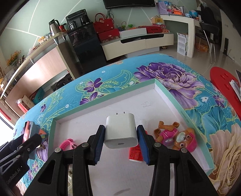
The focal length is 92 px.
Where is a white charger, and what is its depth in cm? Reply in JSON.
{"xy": [121, 132], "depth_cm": 10.2}
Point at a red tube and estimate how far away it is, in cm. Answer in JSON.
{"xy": [135, 154], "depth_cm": 12.2}
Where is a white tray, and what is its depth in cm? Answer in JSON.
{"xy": [105, 99], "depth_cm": 21.1}
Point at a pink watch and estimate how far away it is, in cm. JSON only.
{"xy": [67, 143], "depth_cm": 17.2}
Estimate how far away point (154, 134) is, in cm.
15.4
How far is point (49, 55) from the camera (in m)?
0.887
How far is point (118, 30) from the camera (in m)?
1.051
